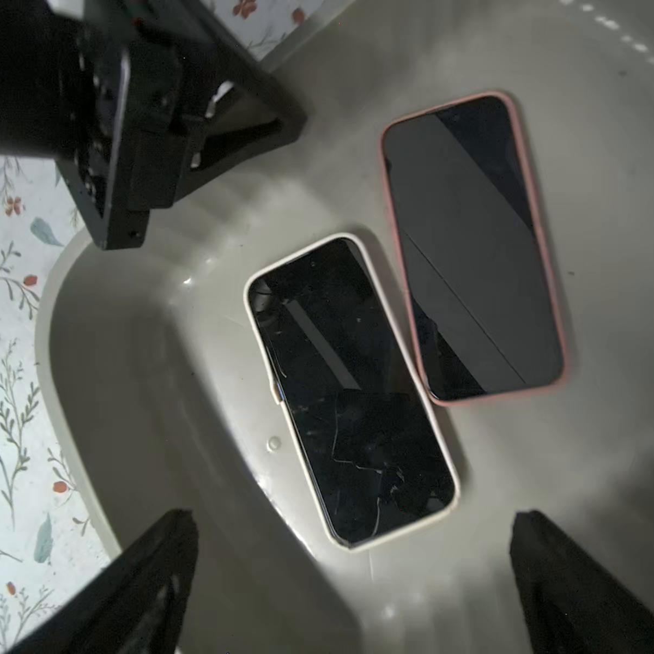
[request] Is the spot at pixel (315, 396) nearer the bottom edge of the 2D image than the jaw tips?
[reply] no
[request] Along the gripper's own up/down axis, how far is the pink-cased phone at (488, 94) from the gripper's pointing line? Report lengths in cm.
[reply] 10.2 cm up
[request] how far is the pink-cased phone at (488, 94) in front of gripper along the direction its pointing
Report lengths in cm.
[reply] roughly 16.6 cm
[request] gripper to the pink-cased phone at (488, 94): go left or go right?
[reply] right
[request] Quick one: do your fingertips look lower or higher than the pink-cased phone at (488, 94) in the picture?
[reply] lower
